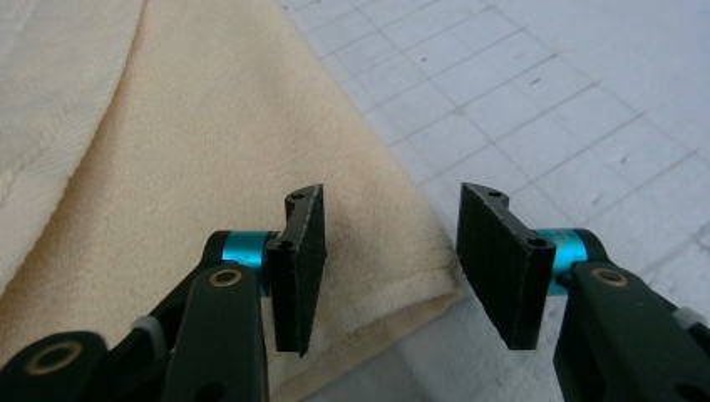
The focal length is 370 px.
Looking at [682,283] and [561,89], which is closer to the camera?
[682,283]

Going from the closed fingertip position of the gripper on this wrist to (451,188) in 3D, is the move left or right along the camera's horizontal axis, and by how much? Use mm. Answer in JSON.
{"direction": "right", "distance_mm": 23}

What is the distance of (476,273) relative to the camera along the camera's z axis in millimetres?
86

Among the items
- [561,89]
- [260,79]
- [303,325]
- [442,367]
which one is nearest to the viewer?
[303,325]

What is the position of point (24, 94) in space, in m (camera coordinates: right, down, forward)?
(-0.160, -0.051, 0.175)

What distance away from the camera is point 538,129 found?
12.6 centimetres

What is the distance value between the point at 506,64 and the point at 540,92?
0.73 inches

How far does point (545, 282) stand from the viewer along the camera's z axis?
67mm

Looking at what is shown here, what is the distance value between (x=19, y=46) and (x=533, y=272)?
270 millimetres

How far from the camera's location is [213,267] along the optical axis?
0.231 feet

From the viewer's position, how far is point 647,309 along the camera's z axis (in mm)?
58

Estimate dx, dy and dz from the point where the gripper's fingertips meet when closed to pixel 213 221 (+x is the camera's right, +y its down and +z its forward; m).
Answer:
(-0.053, 0.000, 0.003)

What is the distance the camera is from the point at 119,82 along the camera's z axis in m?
0.171

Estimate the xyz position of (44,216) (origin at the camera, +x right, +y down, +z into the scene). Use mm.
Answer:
(-98, 5, 114)

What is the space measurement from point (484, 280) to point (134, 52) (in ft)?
0.632

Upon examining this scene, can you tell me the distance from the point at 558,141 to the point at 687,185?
38 mm

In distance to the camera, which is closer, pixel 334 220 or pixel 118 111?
pixel 334 220

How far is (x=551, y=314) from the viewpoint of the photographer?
83 mm

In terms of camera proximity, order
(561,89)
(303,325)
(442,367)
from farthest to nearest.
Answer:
(561,89) > (442,367) > (303,325)

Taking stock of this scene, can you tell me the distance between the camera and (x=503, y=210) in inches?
3.11

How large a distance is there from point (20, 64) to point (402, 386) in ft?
0.789

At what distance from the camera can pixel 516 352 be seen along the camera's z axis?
0.094 metres

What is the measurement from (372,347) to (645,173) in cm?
10.0

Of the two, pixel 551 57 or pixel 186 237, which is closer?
pixel 186 237

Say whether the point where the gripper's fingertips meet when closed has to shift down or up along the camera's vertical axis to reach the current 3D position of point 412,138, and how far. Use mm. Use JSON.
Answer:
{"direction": "up", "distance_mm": 29}

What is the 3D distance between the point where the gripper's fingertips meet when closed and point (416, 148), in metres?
0.033

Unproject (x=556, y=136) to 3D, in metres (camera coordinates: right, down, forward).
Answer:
(0.069, -0.022, 0.124)
